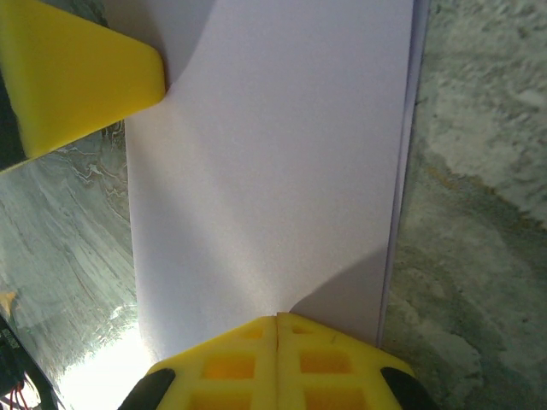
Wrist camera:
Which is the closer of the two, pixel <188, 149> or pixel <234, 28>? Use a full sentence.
Of pixel <234, 28> and pixel <188, 149>, the one nearer the lens is pixel <234, 28>.
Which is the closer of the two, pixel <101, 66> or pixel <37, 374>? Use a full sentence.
Of pixel <37, 374> and pixel <101, 66>, the one nearer the lens is pixel <101, 66>.
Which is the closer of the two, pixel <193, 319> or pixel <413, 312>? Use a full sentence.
Of pixel <413, 312> and pixel <193, 319>, the one nearer the lens is pixel <413, 312>.
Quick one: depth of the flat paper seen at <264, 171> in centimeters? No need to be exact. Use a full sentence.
From where the picture was taken, the flat paper seen at <264, 171> is about 8 centimeters away.
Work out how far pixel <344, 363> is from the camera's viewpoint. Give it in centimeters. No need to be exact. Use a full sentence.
Measured from the camera, pixel <344, 363> is 7 centimeters away.
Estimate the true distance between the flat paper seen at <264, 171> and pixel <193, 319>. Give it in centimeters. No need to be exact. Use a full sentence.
The vector from the flat paper seen at <264, 171> to pixel <193, 319> has a length of 7 centimeters.
